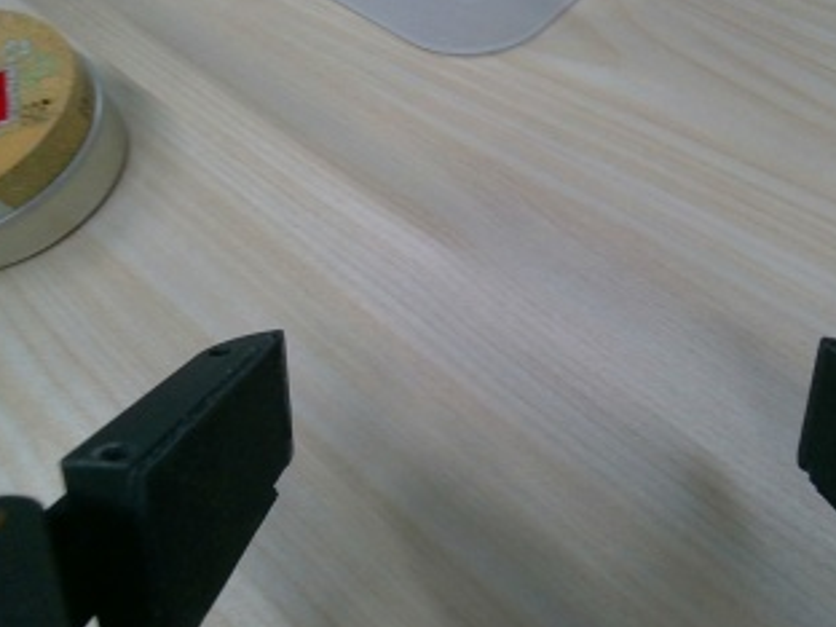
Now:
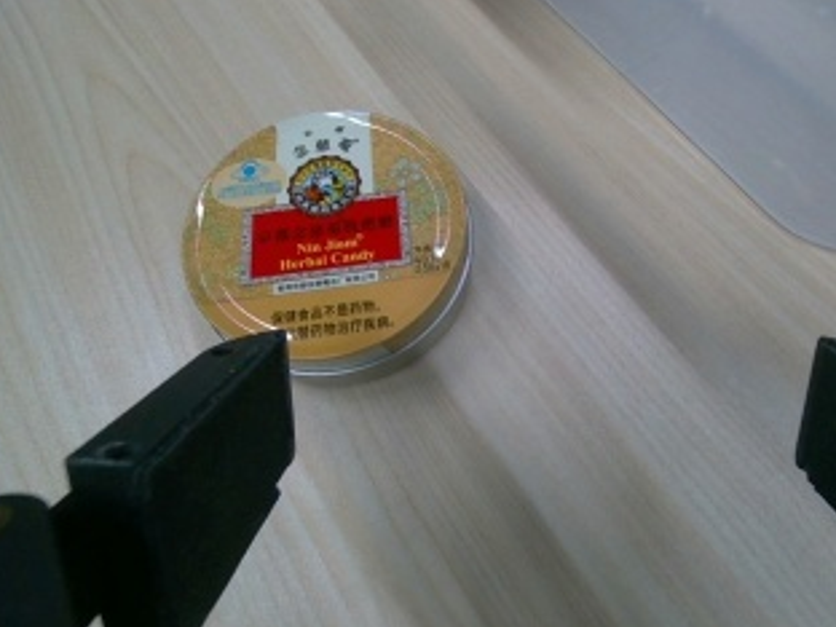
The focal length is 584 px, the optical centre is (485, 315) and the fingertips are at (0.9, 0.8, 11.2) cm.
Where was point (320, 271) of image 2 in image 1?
out of view
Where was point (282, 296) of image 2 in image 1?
out of view
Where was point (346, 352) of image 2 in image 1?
out of view
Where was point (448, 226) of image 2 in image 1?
[57, 83]
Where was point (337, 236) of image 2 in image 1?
out of view
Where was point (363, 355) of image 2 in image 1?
out of view
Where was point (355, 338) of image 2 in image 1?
out of view
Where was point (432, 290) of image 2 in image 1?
[38, 134]
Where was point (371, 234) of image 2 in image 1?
out of view
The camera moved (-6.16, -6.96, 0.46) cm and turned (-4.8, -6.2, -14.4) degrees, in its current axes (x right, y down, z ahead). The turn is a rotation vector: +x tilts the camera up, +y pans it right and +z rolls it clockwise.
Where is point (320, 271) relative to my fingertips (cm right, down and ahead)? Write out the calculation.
Same point in image 1: out of view, so can't triangulate
Estimated depth: about 13.6 cm
Right of the camera = (x - centre x) * depth / focal length = (320 - 485) * 13.6 / 584 = -3.8 cm
Down from the camera = (y - centre y) * depth / focal length = (271 - 315) * 13.6 / 584 = -1.0 cm
From the fingertips = (right, down, depth) - fingertips = (-3.8, -1.0, 13.6) - (0.9, 0.8, 11.2) = (-4.7, -1.8, 2.4) cm
Between the fingers? no
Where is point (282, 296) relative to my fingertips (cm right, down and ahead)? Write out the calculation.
Same point in image 1: out of view, so can't triangulate
Estimated depth: about 13.4 cm
Right of the camera = (x - centre x) * depth / focal length = (282 - 485) * 13.4 / 584 = -4.7 cm
Down from the camera = (y - centre y) * depth / focal length = (296 - 315) * 13.4 / 584 = -0.4 cm
From the fingertips = (right, down, depth) - fingertips = (-4.7, -0.4, 13.4) - (0.9, 0.8, 11.2) = (-5.6, -1.2, 2.2) cm
Between the fingers? no
